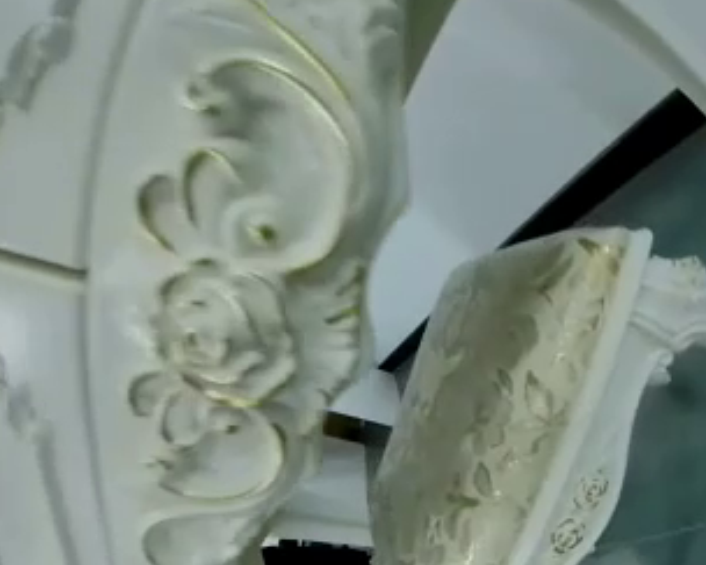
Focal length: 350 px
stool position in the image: (505, 442)
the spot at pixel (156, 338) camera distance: 10 centimetres
